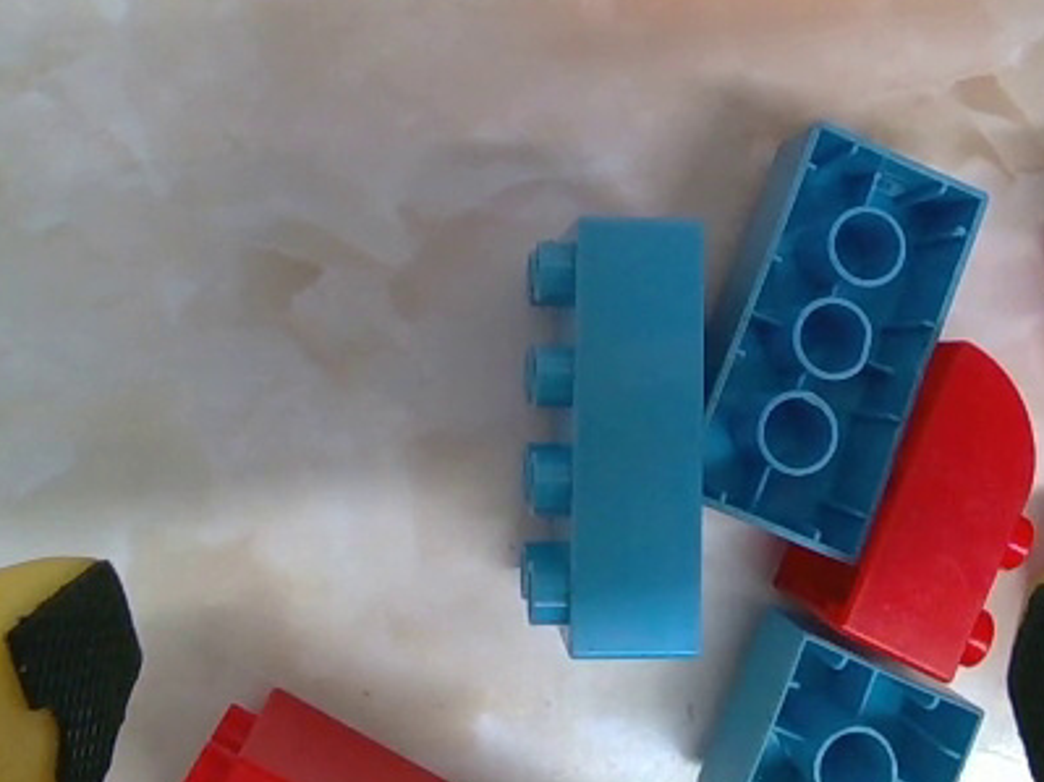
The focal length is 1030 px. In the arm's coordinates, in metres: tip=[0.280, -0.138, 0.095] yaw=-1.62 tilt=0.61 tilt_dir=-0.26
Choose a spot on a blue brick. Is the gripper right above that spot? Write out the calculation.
Blue brick: at (618, 435)
Spot straight below the gripper: (497, 511)
Offset right in the picture ≈ 0.014 m
Offset up in the picture ≈ 0.014 m
Picture right, in the arm's axes = (cos(yaw), sin(yaw)) = (cos(-1.62), sin(-1.62)) = (-0.049, -0.999)
Picture up, in the arm's axes = (-sin(yaw), cos(yaw)) = (0.999, -0.049)
Move = offset right × picture right + offset up × picture up = 0.014 × (-0.049, -0.999) + 0.014 × (0.999, -0.049) = (0.013, -0.015) m
Goal = tip + move = (0.280, -0.138) + (0.013, -0.015) = (0.293, -0.153) m
Distance to move = √(0.013² + (-0.015)²) = 0.01985 m
Lined up (within 0.02 m)? 0.01985 < 0.02, so yes
